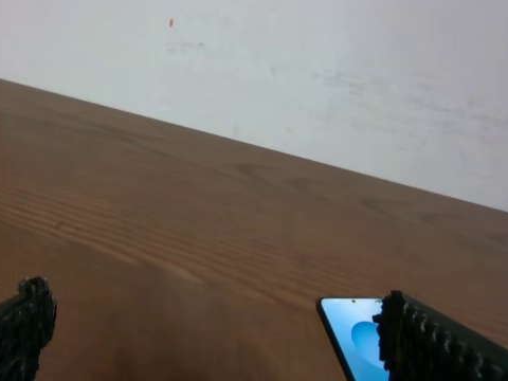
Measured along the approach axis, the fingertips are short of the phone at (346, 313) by 163 millimetres.
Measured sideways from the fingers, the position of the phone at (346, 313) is 120 millimetres to the right.
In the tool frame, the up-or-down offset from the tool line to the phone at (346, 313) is 168 millimetres down.
